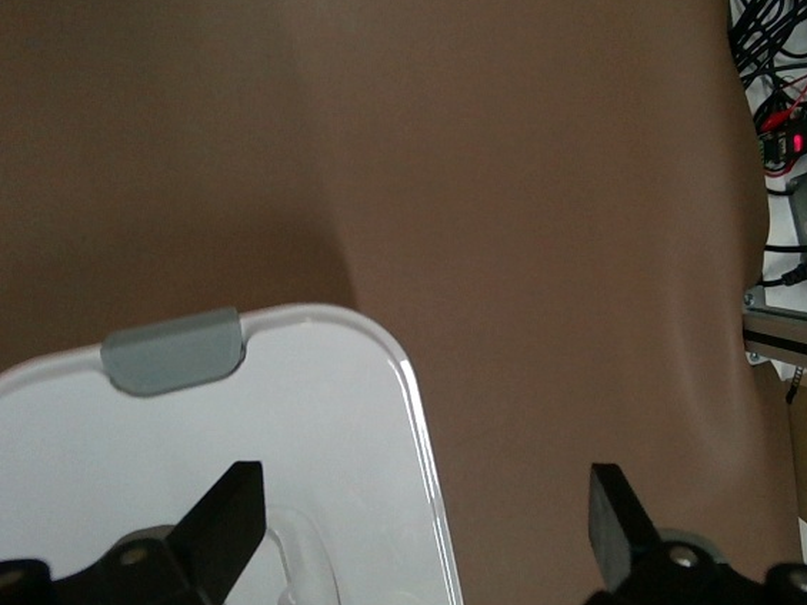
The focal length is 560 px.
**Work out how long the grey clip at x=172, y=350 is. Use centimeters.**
6.6 centimetres.

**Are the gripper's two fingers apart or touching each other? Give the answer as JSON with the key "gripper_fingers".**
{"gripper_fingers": "apart"}

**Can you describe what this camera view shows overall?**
A white plastic lid or box with rounded corners sits on a plain brown surface, with two black gripper fingers reaching in from the bottom edge. At the right, past the edge of the brown surface, there are tangled dark cables, a small red light and a metal bar.

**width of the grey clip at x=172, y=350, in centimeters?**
3.5 centimetres.

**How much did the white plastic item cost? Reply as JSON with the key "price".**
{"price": "can't tell from the photo"}

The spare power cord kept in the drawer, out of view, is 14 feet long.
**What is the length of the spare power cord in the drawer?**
The spare power cord is 14 feet long.

